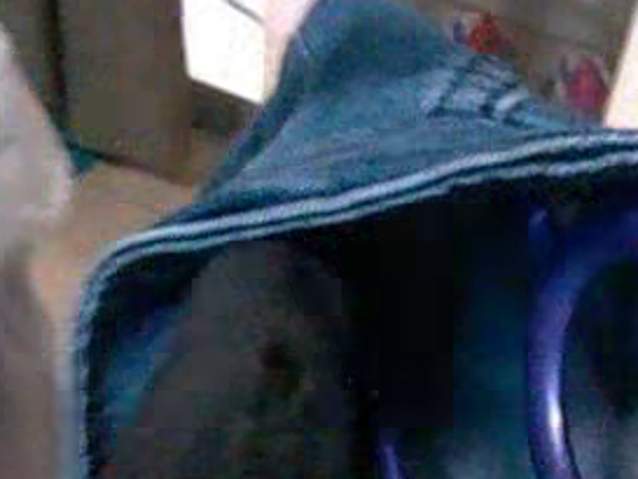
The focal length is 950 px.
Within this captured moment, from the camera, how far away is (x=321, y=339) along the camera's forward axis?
72 millimetres

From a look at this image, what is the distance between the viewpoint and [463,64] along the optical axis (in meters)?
0.124

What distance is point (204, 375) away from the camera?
0.065 m

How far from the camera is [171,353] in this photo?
0.069 metres

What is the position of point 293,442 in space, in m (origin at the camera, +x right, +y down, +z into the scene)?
(-0.002, 0.013, 0.062)

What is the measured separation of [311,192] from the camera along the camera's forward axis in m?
0.082

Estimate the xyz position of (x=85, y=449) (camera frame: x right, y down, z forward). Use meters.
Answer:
(-0.021, 0.019, 0.091)

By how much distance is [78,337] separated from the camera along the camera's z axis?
0.093 m

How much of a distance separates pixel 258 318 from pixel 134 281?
0.023 meters

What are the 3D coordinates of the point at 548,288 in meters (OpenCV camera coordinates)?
(0.021, 0.005, 0.086)

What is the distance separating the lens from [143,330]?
9.1 centimetres

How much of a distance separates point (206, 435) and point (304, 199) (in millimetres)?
28

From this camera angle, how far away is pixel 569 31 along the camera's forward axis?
715mm

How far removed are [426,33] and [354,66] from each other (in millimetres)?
12

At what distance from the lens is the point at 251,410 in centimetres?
6.3
